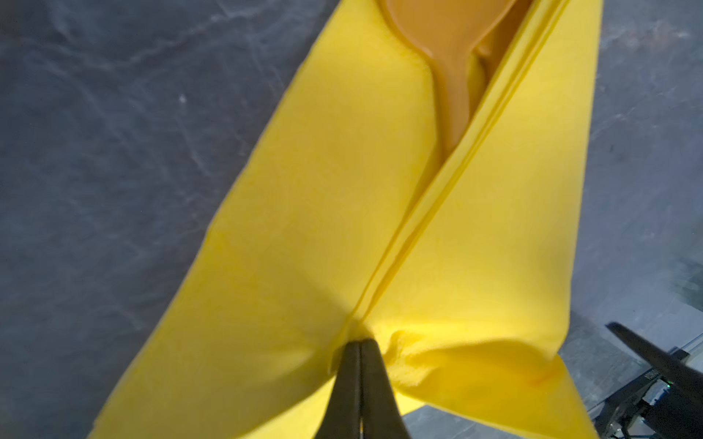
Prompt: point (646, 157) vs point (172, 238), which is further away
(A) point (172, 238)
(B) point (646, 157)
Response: B

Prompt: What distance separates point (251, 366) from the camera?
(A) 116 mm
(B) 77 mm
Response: B

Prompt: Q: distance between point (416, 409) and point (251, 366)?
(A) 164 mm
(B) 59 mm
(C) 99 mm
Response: C

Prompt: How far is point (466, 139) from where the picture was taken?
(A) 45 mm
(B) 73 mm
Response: B

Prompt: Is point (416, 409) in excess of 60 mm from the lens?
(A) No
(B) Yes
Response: B

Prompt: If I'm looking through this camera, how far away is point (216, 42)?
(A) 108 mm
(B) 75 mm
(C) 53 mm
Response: C

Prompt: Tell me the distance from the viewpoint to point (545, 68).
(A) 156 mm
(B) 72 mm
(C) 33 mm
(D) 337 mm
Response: B

